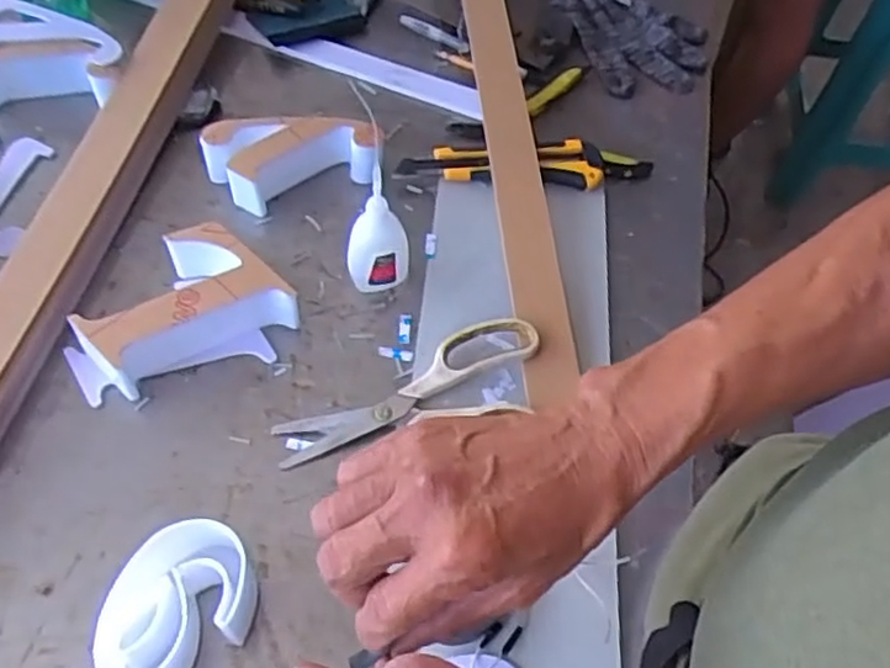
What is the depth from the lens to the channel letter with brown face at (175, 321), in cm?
55.3
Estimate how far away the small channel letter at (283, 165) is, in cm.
64.2
